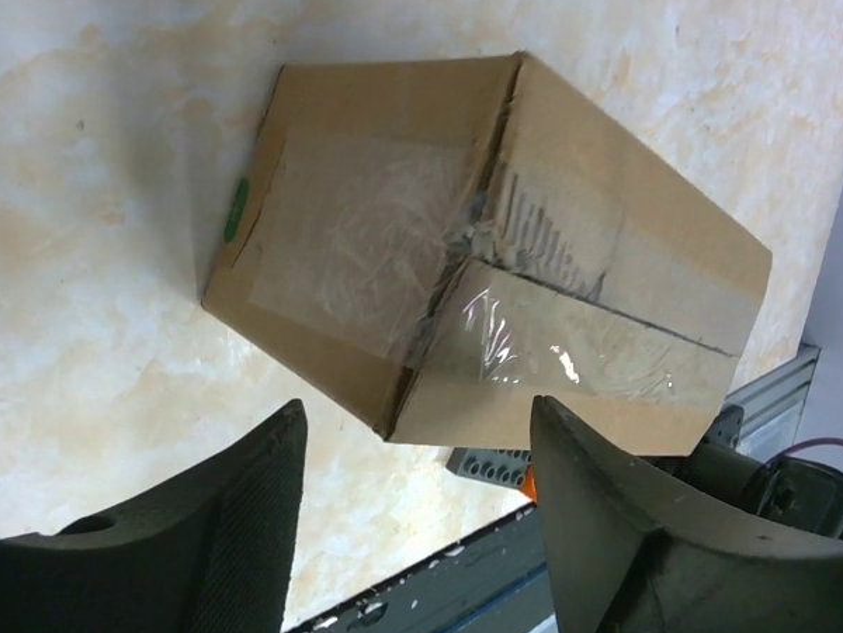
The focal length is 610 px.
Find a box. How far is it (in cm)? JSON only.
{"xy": [476, 260], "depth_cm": 13.5}
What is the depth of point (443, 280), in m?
0.137
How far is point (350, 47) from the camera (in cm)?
23.3
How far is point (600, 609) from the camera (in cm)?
9.3
